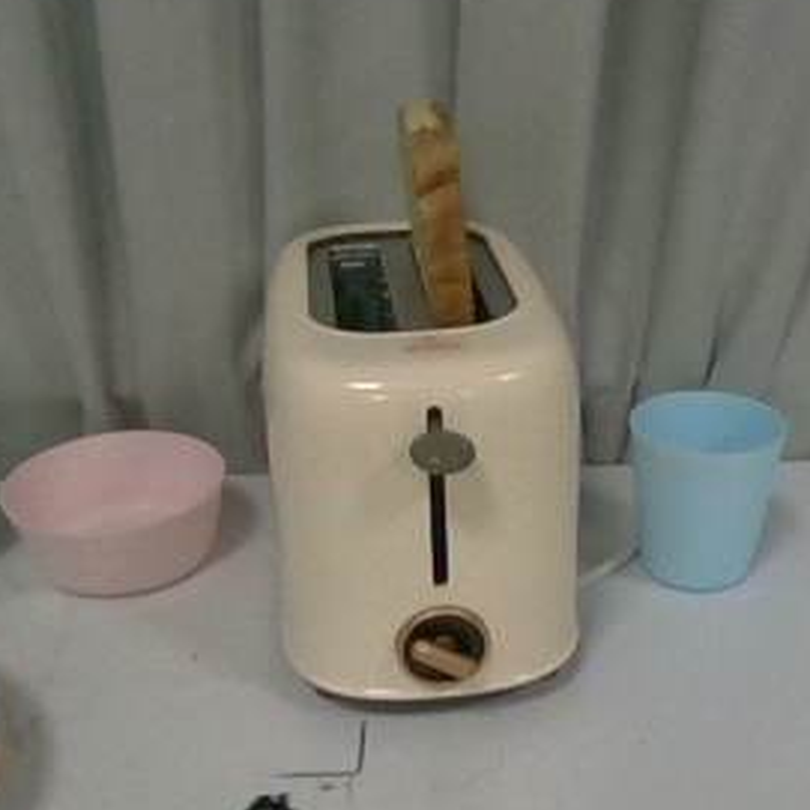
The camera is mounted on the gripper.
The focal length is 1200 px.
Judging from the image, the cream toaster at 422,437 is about 0.192 meters long.
